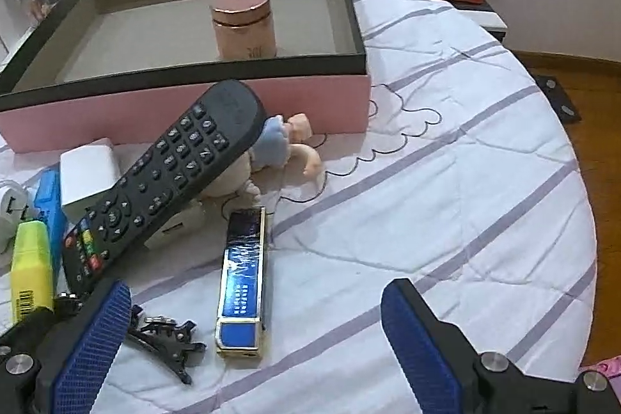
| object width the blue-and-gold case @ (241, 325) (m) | 0.021 |
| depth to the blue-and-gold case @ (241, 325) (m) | 0.172 |
